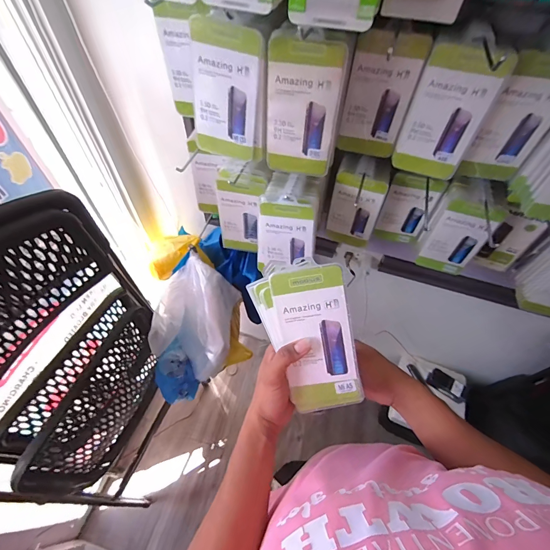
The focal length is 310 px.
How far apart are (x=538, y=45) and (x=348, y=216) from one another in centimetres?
33.6

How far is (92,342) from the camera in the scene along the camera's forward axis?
0.806 m

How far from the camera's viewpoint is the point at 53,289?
2.180 feet

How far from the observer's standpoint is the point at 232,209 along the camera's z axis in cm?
58.2

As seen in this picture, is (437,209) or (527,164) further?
(437,209)

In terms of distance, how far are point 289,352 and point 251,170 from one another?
0.313 m

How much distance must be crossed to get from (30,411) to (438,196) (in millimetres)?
976

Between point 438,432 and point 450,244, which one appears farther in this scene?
point 450,244

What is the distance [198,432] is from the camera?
53.00 inches

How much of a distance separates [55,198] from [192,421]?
1098 mm

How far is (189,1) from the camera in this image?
0.327 meters

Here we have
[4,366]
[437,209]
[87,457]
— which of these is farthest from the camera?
[87,457]

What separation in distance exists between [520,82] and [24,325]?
912 millimetres

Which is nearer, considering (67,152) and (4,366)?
(4,366)

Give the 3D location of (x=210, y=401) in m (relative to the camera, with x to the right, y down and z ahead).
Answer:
(-0.288, 0.567, 1.408)

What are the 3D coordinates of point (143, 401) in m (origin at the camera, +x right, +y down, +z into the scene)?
(-0.429, 0.411, 1.024)

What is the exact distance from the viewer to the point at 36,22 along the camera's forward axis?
0.538 m

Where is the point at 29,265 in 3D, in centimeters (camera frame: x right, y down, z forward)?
(-47.6, -1.8, 61.1)

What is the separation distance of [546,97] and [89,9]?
0.722 meters

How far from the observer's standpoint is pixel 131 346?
87.7cm

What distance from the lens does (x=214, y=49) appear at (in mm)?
378

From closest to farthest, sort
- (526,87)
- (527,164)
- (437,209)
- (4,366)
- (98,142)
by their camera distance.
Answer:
(526,87) → (527,164) → (437,209) → (4,366) → (98,142)

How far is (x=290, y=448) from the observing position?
133.0 centimetres
